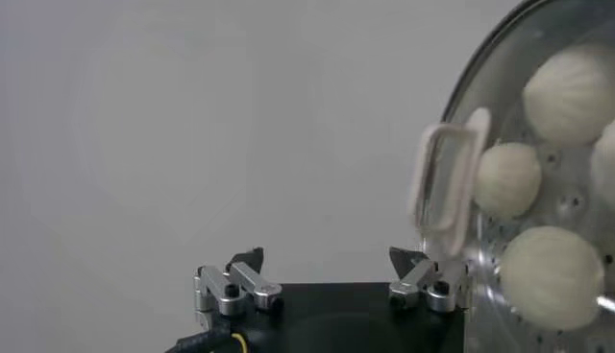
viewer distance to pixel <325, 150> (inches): 22
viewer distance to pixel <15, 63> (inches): 22
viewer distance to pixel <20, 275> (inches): 22
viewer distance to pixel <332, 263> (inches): 22
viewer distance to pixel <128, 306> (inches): 22
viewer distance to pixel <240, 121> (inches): 22
